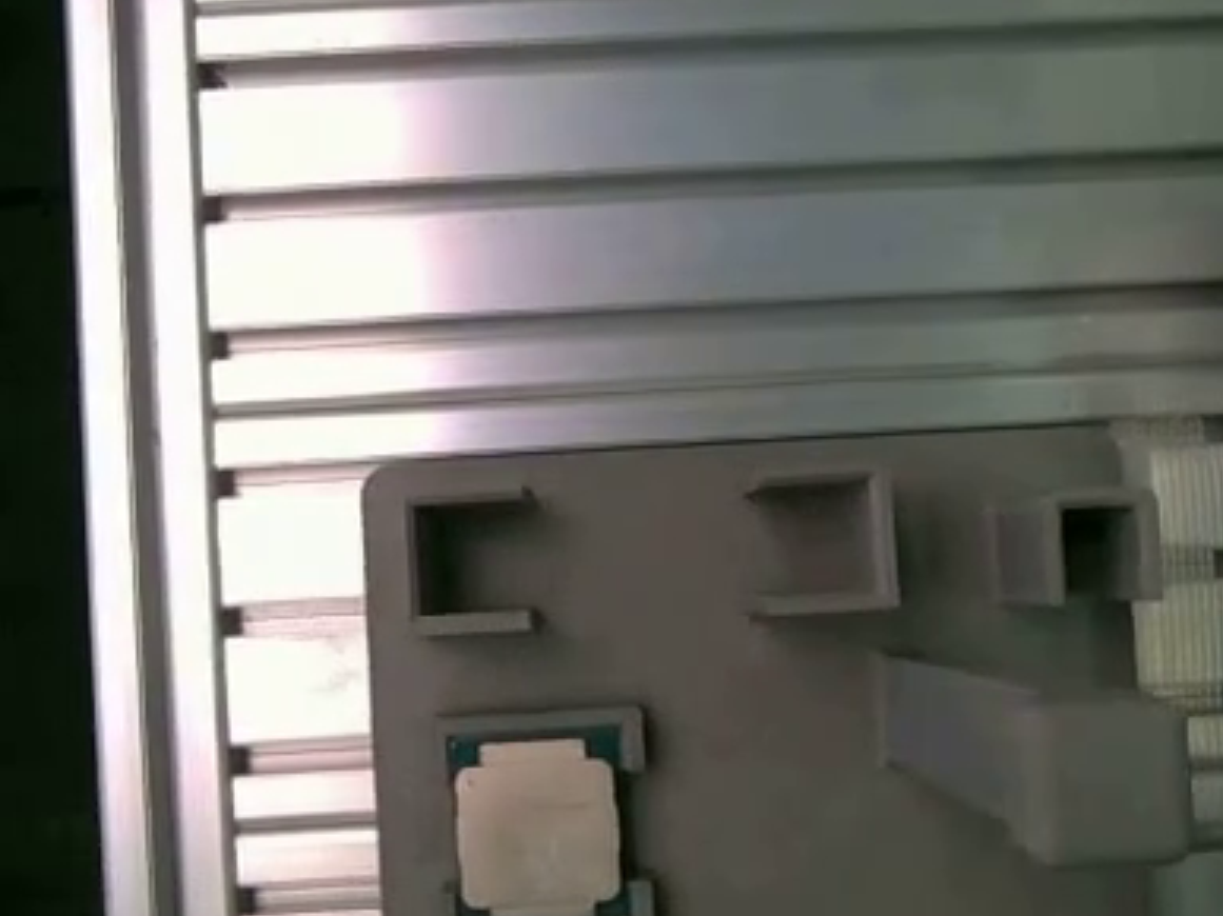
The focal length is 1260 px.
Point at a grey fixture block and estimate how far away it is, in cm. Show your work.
Pixel: (1079, 775)
Endpoints: (1022, 847), (1044, 691)
Size in pixels = √((1044 − 1022)² + (847 − 691)²) = 158 px
True size ≈ 2.8 cm
Distance from the camera = focal length × true size ÷ size in pixels = 1260 × 2.8 ÷ 158 = 22.3 cm
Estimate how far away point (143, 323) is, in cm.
36.3
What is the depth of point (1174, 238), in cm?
36.7
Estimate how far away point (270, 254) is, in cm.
36.2
